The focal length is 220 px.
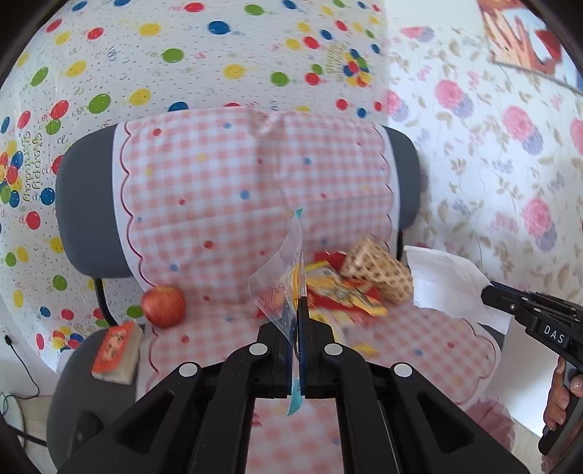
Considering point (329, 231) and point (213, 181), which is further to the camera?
point (329, 231)

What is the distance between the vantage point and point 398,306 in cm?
39.7

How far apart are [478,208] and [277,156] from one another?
62.6cm

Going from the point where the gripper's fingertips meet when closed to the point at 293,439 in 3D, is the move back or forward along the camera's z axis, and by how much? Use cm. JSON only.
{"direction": "forward", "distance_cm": 4.4}

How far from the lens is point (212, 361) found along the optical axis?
0.899 ft

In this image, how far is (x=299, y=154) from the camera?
381 millimetres

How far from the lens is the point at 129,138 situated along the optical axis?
269mm

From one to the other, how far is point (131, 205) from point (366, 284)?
41.1 centimetres

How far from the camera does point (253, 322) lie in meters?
0.348

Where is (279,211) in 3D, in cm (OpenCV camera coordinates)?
(-2.5, -6.5, 37.7)

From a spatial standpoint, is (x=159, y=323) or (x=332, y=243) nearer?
(x=159, y=323)

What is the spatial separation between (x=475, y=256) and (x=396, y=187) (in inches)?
15.36

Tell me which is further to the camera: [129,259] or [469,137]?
[469,137]

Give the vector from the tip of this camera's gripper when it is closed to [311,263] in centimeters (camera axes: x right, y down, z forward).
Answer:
(3.7, -0.7, 33.5)

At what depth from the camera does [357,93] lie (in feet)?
1.934

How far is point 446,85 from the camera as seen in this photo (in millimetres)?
460

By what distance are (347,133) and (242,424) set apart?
19.52 inches

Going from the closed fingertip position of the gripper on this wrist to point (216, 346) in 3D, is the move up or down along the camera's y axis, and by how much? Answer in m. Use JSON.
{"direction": "down", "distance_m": 0.110}

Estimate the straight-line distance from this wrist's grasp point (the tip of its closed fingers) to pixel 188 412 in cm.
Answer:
9.0

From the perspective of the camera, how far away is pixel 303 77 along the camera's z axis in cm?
47.5

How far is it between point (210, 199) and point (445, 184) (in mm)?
705

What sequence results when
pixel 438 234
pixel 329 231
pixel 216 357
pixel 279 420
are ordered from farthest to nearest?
pixel 438 234 → pixel 329 231 → pixel 216 357 → pixel 279 420

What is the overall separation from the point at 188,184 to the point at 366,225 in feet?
1.226

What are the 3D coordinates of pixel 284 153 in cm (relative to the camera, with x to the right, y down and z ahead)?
(-1.7, -16.8, 36.7)

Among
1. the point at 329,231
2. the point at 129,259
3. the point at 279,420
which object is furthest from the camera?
the point at 329,231

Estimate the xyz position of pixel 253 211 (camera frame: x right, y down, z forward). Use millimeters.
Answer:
(-64, -61, 354)

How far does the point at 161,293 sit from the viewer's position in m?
0.325
